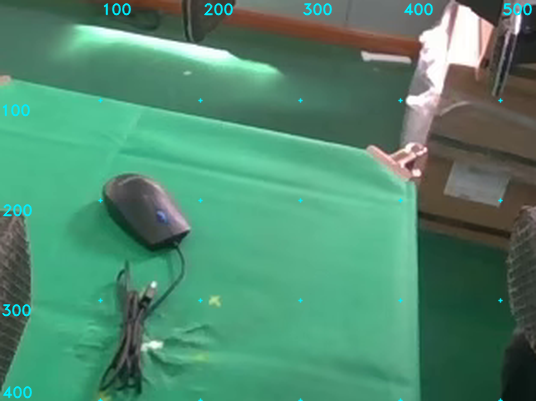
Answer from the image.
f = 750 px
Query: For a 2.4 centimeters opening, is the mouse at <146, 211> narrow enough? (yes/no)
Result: no
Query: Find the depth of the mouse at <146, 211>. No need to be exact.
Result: 74 centimeters
